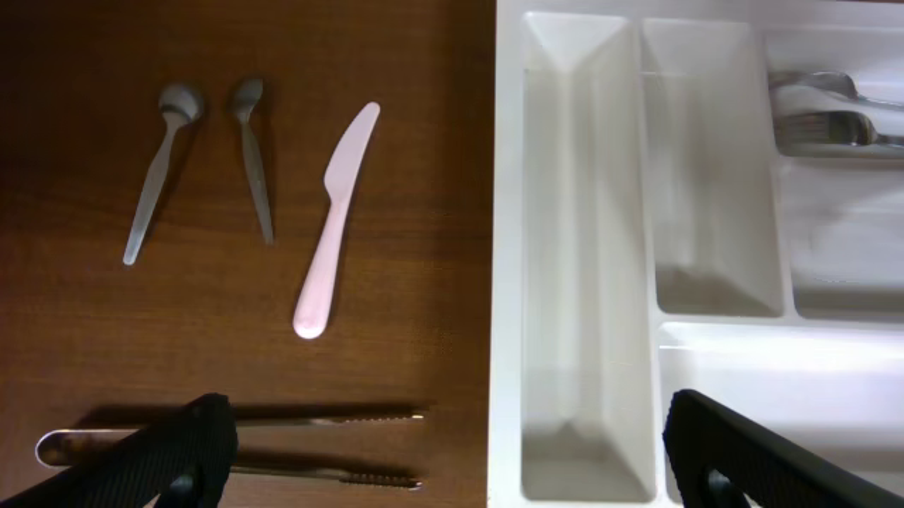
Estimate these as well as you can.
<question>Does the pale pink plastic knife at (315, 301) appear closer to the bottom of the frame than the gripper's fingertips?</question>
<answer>no</answer>
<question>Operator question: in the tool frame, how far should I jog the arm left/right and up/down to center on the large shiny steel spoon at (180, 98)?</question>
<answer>left 196 mm and up 30 mm</answer>
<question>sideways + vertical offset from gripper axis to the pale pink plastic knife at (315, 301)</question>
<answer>left 89 mm and down 87 mm</answer>
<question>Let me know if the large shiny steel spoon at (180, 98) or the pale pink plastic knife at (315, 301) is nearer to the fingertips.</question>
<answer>the pale pink plastic knife</answer>
